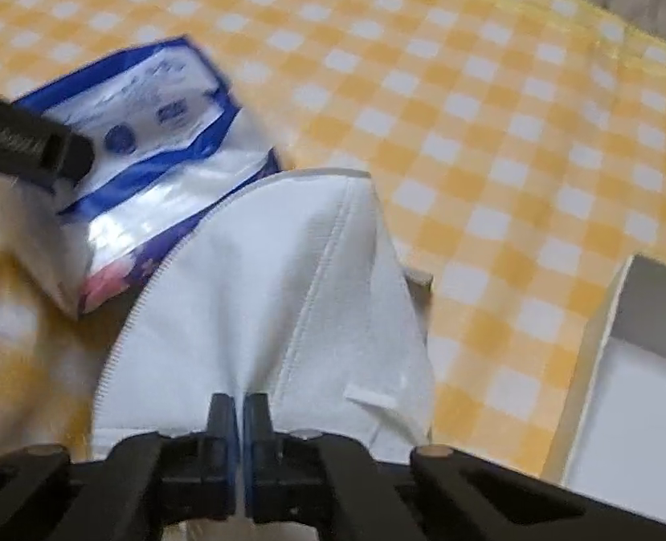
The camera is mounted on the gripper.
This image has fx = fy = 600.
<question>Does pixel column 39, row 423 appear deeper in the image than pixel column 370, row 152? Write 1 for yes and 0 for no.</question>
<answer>0</answer>
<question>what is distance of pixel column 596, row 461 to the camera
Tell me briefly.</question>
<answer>Somewhere near 0.213 m.</answer>
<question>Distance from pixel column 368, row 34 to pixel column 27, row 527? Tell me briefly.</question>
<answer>Around 0.362 m, point to point.</answer>
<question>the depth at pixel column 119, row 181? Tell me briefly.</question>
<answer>0.200 m from the camera.</answer>
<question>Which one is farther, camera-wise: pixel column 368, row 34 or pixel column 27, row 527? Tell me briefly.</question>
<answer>pixel column 368, row 34</answer>
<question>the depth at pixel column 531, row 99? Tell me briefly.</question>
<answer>Close to 0.338 m.</answer>
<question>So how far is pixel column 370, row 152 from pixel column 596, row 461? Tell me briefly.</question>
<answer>Close to 0.188 m.</answer>
